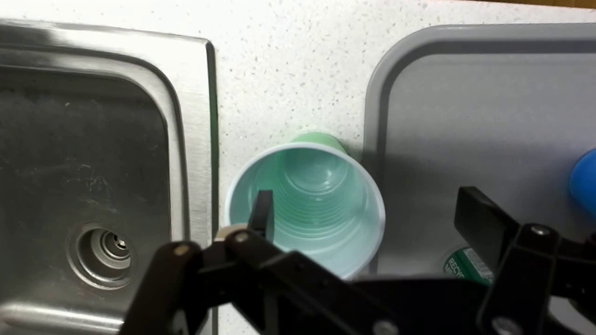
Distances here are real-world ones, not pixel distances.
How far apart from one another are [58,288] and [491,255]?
639 millimetres

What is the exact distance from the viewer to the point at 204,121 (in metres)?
0.305

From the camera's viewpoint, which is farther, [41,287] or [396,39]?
[41,287]

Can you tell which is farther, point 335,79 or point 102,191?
point 102,191

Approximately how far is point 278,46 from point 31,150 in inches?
16.47

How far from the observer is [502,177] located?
291mm

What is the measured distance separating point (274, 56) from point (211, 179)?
0.419ft

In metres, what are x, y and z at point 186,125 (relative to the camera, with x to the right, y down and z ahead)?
(-0.104, -0.035, 0.308)

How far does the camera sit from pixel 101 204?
0.495 meters

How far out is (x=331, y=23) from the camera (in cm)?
27.2

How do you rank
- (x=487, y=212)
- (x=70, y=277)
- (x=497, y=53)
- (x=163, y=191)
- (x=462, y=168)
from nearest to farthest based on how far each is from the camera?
(x=487, y=212) < (x=497, y=53) < (x=462, y=168) < (x=163, y=191) < (x=70, y=277)

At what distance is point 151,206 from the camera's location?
0.484 metres

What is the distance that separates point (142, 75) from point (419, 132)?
246 millimetres

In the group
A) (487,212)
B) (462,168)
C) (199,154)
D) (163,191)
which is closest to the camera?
(487,212)

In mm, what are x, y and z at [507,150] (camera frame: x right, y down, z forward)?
(172, -11, 284)

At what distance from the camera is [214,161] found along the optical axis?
316 millimetres

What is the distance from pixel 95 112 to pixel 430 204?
0.426 metres

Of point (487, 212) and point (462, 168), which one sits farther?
point (462, 168)

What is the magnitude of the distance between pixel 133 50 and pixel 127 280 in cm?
39.9

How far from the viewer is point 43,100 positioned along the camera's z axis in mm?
450

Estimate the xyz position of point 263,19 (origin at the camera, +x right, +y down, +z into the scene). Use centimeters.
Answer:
(-3.1, -11.7, 27.7)

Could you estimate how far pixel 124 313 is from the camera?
52.8 cm

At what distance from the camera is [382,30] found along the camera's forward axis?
270 mm
